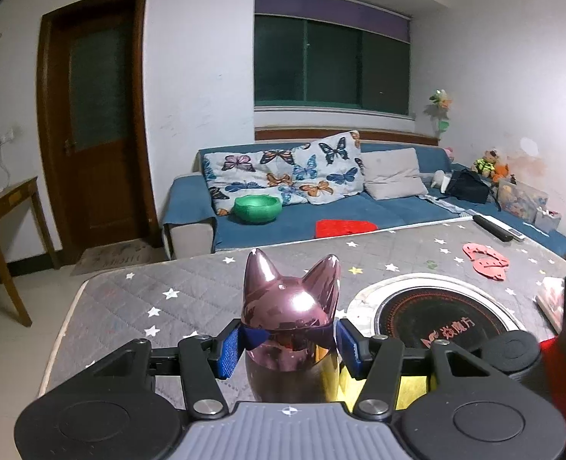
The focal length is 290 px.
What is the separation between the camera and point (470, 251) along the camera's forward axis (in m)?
0.555

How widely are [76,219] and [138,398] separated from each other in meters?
2.416

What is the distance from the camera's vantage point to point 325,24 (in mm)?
2313

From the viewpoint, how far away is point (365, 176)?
204.1cm

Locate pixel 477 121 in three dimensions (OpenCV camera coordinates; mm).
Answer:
(1785, -1070, 2046)

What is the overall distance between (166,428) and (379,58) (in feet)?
11.015

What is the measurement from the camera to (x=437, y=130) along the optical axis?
8.381ft

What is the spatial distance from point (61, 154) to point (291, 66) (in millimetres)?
2159

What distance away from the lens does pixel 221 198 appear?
5.480ft

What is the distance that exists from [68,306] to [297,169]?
5.789 feet

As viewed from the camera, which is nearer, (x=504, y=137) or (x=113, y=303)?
(x=113, y=303)

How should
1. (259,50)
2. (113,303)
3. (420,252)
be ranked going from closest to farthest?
(113,303) < (420,252) < (259,50)

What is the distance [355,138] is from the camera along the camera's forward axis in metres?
1.977

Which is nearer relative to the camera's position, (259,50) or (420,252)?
(420,252)

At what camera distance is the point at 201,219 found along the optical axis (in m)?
1.223

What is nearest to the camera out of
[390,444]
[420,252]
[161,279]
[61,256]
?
[390,444]

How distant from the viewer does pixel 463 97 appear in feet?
6.954

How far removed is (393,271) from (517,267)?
33.8 centimetres

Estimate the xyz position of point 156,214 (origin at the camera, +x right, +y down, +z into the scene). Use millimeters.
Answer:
(-925, -127, 1929)

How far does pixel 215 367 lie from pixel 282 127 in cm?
242.8

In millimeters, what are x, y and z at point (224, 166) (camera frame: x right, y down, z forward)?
(-368, -407, 1738)

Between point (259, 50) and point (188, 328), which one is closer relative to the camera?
point (188, 328)

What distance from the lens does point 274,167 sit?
182.6 centimetres
